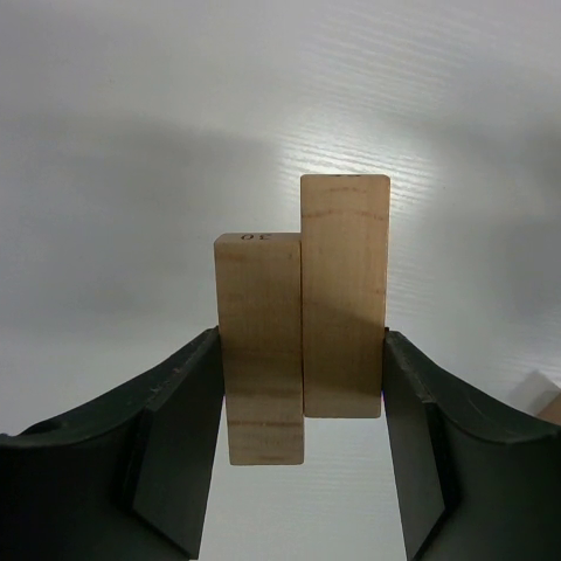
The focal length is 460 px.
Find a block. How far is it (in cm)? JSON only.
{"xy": [344, 207], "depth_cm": 12.9}
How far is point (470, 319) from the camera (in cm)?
28.9
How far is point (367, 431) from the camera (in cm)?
29.8
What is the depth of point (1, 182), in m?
0.214
